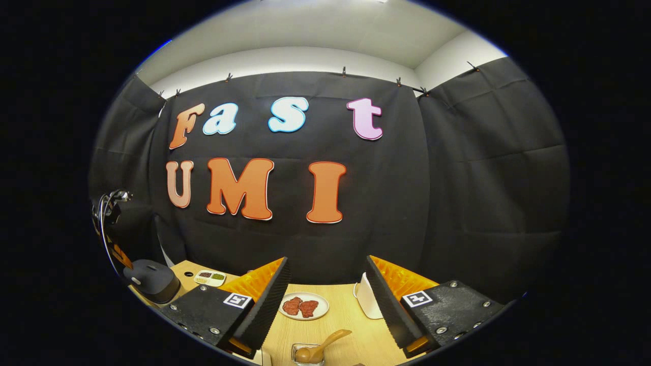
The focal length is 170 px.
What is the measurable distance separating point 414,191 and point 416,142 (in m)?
0.35

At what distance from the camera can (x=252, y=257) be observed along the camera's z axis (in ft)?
2.29

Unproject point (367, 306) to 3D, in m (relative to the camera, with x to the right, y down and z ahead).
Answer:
(0.143, 0.480, 0.408)

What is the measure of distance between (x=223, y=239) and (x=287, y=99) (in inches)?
36.83

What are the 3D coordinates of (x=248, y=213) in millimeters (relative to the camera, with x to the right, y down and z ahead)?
(-369, 147, 702)

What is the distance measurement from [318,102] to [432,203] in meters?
0.93

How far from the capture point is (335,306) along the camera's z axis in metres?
0.49

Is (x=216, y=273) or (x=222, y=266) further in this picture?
(x=222, y=266)

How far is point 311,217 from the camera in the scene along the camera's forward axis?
2.474 feet

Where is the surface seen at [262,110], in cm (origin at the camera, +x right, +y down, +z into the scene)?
(-35.5, -47.4, 75.7)

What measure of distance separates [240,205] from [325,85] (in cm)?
92.7

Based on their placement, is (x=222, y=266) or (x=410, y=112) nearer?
(x=222, y=266)

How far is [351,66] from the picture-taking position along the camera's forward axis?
1011 millimetres

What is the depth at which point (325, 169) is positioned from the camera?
2.547 ft

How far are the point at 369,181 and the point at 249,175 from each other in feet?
1.94

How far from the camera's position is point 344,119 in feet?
2.71

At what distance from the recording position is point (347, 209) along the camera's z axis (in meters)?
0.78

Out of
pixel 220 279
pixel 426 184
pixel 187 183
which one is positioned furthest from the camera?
pixel 426 184

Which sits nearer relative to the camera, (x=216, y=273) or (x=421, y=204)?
(x=216, y=273)

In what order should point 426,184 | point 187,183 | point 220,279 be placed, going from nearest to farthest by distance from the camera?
point 220,279
point 187,183
point 426,184

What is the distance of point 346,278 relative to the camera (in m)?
0.75

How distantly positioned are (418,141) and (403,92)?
48.9 cm

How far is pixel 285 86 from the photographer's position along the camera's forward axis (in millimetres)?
793
